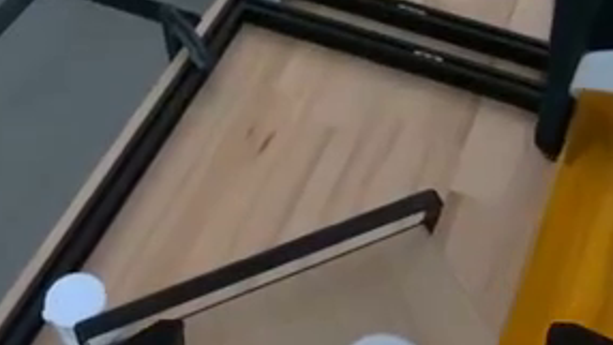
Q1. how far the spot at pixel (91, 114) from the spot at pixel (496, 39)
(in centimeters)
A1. 126 centimeters

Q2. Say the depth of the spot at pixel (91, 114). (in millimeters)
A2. 1725 millimeters

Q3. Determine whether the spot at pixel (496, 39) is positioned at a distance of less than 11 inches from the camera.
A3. nope

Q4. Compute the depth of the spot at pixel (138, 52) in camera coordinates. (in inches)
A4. 73 inches

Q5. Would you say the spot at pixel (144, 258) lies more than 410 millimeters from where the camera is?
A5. yep

